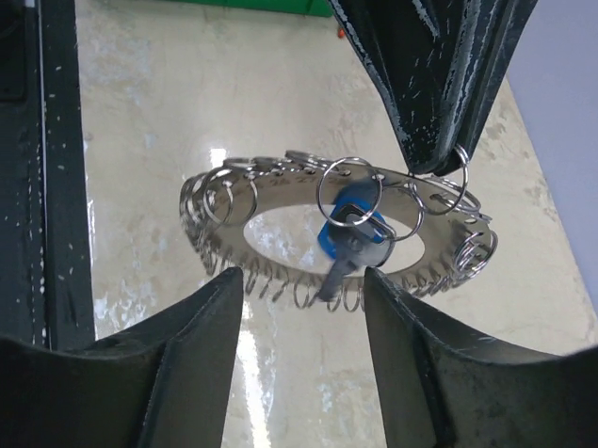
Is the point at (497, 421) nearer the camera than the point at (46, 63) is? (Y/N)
Y.
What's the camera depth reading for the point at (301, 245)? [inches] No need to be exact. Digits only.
18
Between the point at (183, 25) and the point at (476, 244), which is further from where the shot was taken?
point at (183, 25)
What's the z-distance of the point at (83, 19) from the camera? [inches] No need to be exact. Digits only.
18
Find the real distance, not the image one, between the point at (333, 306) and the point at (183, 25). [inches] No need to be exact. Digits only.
17
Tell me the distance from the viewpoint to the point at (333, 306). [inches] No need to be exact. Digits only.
18
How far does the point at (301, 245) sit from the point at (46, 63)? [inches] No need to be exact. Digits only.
14
